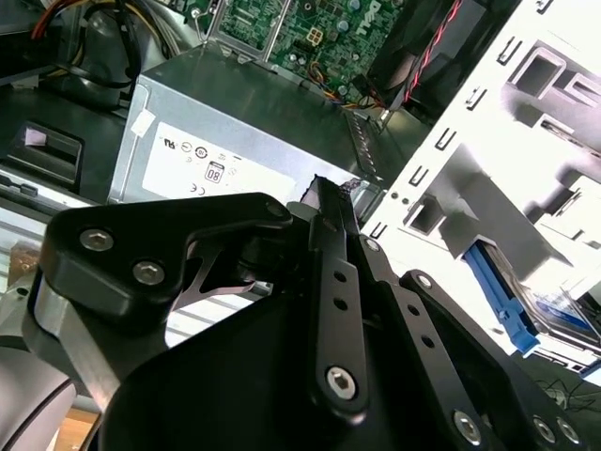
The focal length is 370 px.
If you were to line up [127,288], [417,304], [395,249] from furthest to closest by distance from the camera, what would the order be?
1. [395,249]
2. [417,304]
3. [127,288]

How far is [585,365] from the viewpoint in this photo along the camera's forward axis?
0.293 m

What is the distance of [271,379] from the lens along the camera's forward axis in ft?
0.221

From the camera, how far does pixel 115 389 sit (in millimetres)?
62

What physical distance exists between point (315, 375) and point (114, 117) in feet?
1.132

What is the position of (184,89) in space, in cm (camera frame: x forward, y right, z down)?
(19.0, -5.9, -6.8)

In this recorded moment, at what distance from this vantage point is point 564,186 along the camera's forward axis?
0.364m

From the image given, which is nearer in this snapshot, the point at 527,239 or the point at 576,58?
the point at 527,239

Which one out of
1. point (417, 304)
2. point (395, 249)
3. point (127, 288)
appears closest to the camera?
point (127, 288)

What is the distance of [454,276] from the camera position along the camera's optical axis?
0.446 meters

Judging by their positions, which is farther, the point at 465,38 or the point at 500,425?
the point at 465,38

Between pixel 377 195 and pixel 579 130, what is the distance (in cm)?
26.1

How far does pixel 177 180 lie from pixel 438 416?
182 mm

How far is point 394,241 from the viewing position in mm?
420

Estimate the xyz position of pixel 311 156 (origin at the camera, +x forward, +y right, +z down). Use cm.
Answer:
(20.0, 0.6, -3.6)

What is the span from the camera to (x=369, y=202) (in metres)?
0.212

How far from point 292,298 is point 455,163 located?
322 millimetres

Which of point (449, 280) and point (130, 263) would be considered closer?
point (130, 263)

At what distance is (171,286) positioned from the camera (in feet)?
0.236

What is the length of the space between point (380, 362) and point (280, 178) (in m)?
0.141

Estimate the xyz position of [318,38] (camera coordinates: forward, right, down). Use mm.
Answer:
(286, 15, -143)

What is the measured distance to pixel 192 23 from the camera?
0.296 meters

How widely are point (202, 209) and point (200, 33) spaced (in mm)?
255
